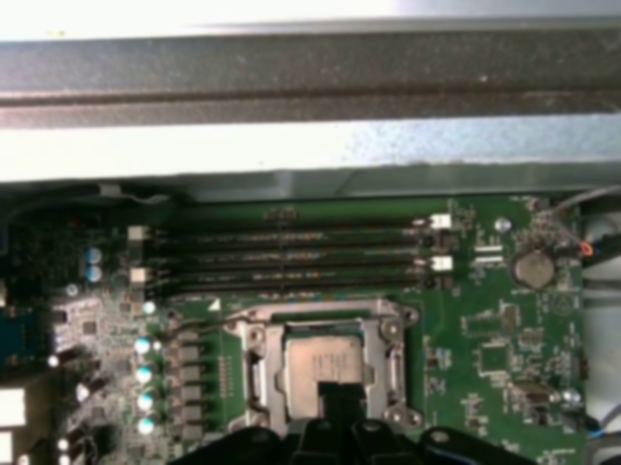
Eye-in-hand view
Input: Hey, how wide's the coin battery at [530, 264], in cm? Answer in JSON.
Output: {"value_cm": 2.4}
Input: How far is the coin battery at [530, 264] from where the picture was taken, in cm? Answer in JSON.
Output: {"value_cm": 20.0}
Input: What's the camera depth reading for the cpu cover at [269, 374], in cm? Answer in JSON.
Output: {"value_cm": 19.5}
